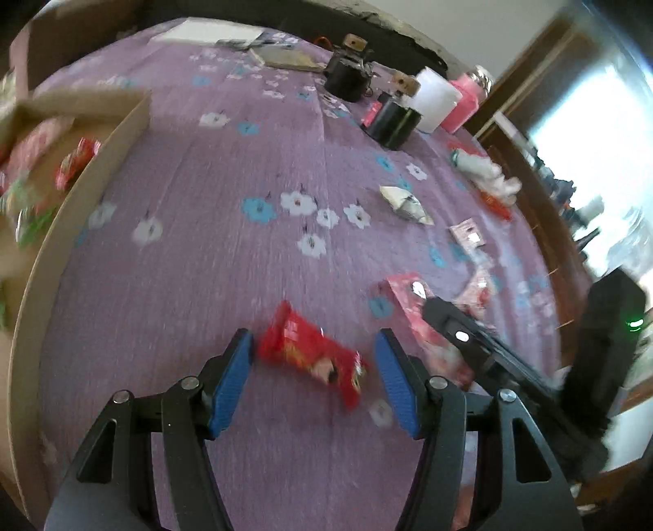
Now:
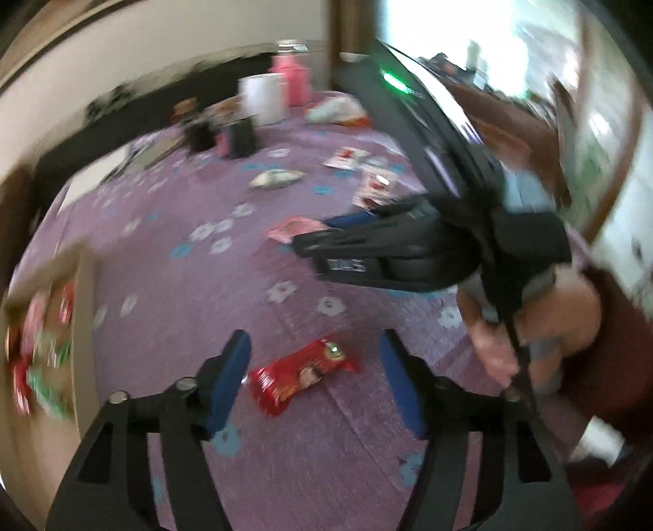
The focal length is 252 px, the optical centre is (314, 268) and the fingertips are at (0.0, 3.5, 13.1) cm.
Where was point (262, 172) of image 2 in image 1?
[395, 184]
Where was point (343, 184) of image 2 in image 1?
[454, 265]
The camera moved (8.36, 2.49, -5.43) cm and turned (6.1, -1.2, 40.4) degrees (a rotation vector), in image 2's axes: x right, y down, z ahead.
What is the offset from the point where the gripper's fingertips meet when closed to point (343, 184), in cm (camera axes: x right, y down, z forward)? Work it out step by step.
Same point in image 1: (454, 265)
Lens distortion: too large to triangulate
Depth by eye ~ 27.9 cm
Right of the camera ~ 3.4 cm
Down from the camera ~ -9.7 cm
Offset = (right, down, depth) - fingertips = (3.4, -9.7, 27.9) - (0.0, 3.5, 13.1) = (3.4, -13.2, 14.8) cm
If I closed now, would that point be between the fingertips? no
